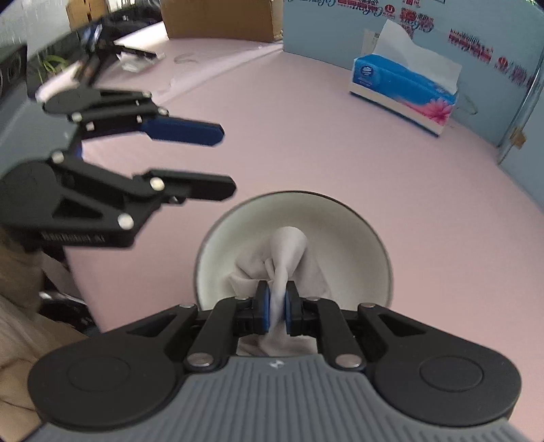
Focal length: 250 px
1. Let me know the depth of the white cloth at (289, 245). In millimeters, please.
Roughly 145 mm.
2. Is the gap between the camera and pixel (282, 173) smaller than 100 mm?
No.
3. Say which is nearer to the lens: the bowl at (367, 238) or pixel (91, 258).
The bowl at (367, 238).
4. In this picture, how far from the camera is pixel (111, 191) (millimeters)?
Roughly 104 mm.
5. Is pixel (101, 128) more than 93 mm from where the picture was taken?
Yes.
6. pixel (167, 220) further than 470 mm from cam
No.
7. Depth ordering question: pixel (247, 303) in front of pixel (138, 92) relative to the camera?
Yes.
